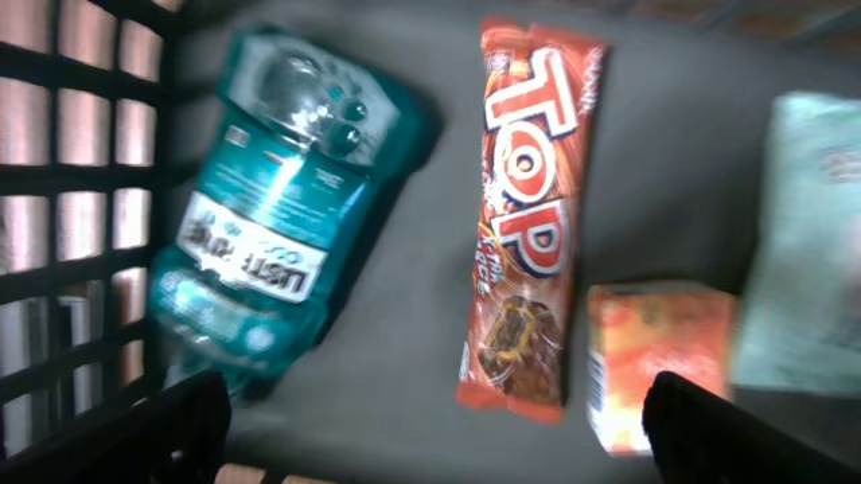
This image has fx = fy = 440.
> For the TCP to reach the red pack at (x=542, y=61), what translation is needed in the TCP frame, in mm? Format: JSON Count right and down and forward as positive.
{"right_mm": 46, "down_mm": -60, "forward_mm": 128}
